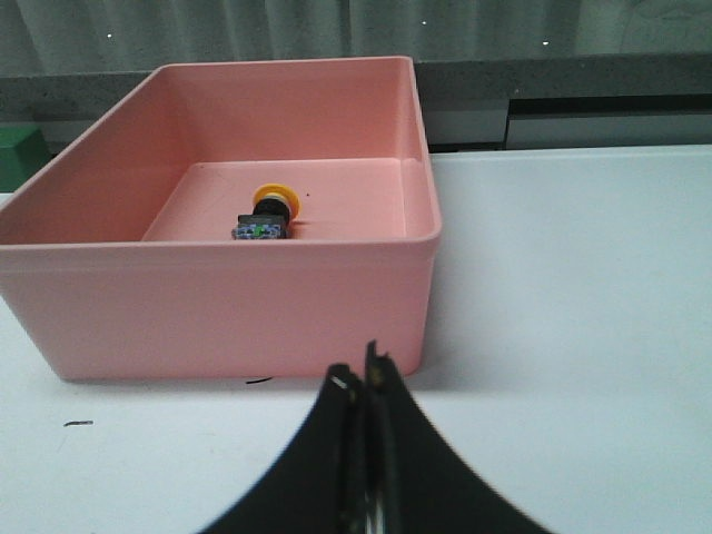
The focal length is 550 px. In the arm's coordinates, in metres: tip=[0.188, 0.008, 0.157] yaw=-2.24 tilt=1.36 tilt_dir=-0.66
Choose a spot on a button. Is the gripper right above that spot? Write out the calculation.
Button: at (265, 215)
Going straight down, the gripper lands: below the picture
Error right in the picture ≈ -0.077 m
Error up in the picture ≈ 0.286 m
Picture right, in the arm's axes = (cos(yaw), sin(yaw)) = (cos(-2.24), sin(-2.24)) = (-0.620, -0.784)
Picture up, in the arm's axes = (-sin(yaw), cos(yaw)) = (0.784, -0.620)
Move = error right · picture right + error up · picture up = -0.077 · (-0.620, -0.784) + 0.286 · (0.784, -0.620) = (0.272, -0.117) m
Goal = tip + move = (0.188, 0.008) + (0.272, -0.117) = (0.460, -0.109) m
Length of the move = √(0.272² + (-0.117)²) = 0.296 m
Lined up (within 0.02 m)? 0.296 ≥ 0.02, so no
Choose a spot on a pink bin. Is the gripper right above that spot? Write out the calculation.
Pink bin: at (224, 294)
Going straight down, the gripper lands: below the picture
Error right in the picture ≈ -0.074 m
Error up in the picture ≈ 0.145 m
Picture right, in the arm's axes = (cos(yaw), sin(yaw)) = (cos(-2.24), sin(-2.24)) = (-0.620, -0.784)
Picture up, in the arm's axes = (-sin(yaw), cos(yaw)) = (0.784, -0.620)
Move = error right · picture right + error up · picture up = -0.074 · (-0.620, -0.784) + 0.145 · (0.784, -0.620) = (0.160, -0.032) m
Goal = tip + move = (0.188, 0.008) + (0.160, -0.032) = (0.348, -0.024) m
Length of the move = √(0.160² + (-0.032)²) = 0.163 m
Lined up (within 0.02 m)? 0.163 ≥ 0.02, so no
